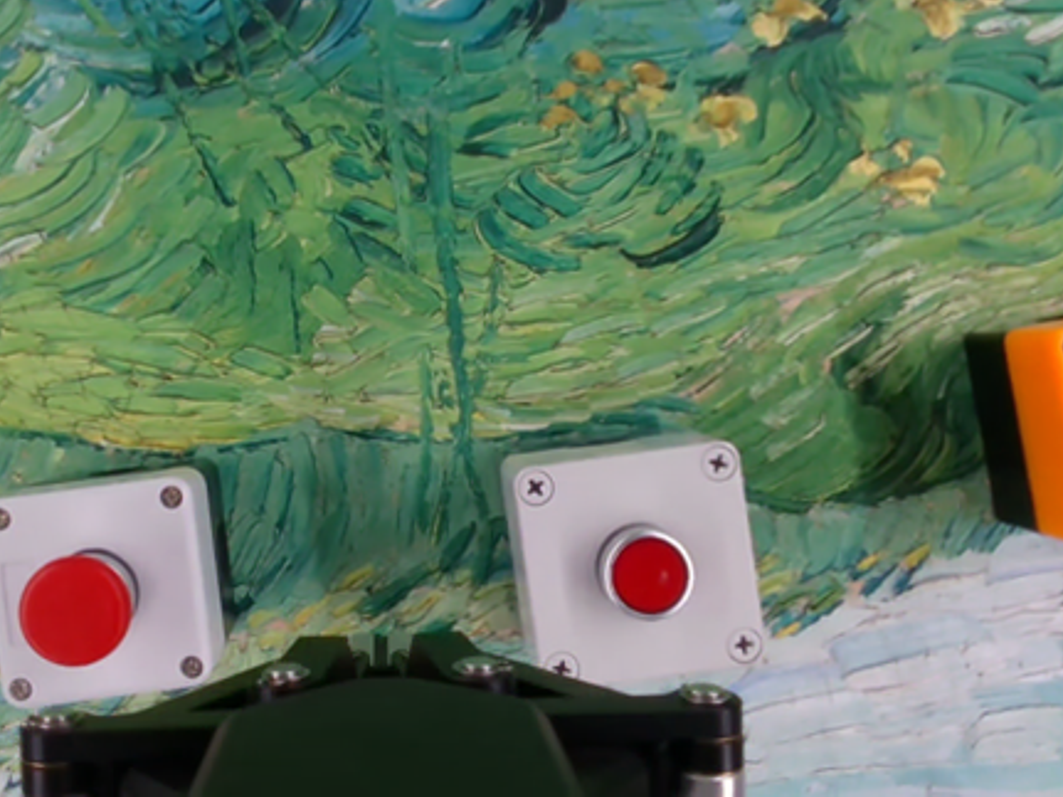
**Question:** How wide should I open the fingers to get around the red cap at [75, 608] in mm? Digits only.
**Answer:** 34

**Question:** How far into the scene is the red cap at [75, 608], counting from the camera in mm? Digits only.
**Answer:** 349

